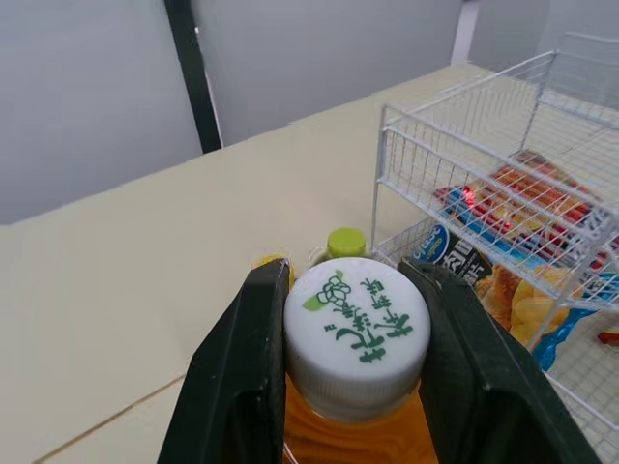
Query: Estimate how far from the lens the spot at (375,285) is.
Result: 3 inches.
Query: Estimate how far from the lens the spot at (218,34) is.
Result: 30 inches.
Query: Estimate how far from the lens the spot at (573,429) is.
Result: 2 inches.
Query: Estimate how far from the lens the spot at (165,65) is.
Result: 28 inches.
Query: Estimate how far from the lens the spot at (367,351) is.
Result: 3 inches.
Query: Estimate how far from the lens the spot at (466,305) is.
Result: 3 inches.
